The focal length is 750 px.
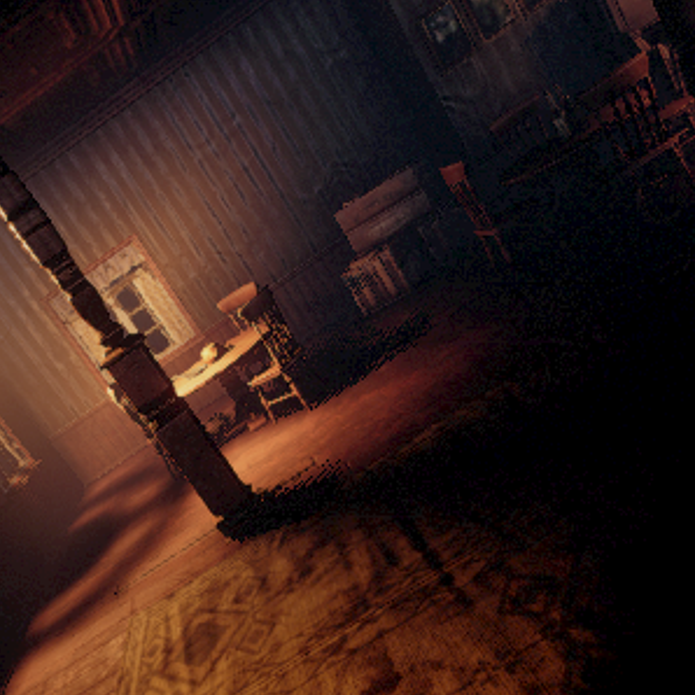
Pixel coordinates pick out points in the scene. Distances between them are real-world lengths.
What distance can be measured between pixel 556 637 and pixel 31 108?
7.18m

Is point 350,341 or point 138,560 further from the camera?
point 350,341

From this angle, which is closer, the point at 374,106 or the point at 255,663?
the point at 255,663

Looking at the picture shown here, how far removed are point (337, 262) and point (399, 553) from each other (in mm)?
6861

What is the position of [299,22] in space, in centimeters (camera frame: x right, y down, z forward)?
(-68, -398, 1000)

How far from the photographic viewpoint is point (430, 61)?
9120 mm

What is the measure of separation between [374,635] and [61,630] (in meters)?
3.50

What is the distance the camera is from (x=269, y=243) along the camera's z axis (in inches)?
405

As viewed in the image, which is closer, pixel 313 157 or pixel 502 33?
pixel 502 33

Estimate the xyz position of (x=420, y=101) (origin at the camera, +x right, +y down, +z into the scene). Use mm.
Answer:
(793, -2879, 9735)

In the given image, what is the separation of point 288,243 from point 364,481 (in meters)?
5.80

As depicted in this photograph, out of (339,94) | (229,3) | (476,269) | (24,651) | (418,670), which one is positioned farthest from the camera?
(339,94)

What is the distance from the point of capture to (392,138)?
10.4 meters

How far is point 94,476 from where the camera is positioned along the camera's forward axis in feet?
33.3

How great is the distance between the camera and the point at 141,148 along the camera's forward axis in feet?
32.1

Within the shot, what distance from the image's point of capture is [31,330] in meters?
9.75

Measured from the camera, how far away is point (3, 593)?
6226mm

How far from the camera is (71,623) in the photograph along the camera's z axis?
18.8 feet

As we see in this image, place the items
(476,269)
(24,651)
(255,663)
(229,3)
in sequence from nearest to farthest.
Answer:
(255,663) → (24,651) → (476,269) → (229,3)

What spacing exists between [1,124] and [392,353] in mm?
4524

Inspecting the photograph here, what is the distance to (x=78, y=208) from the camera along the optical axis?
970 cm

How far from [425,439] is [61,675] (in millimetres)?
3115

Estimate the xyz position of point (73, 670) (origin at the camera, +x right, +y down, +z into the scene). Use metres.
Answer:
(-1.96, 2.32, 4.89)
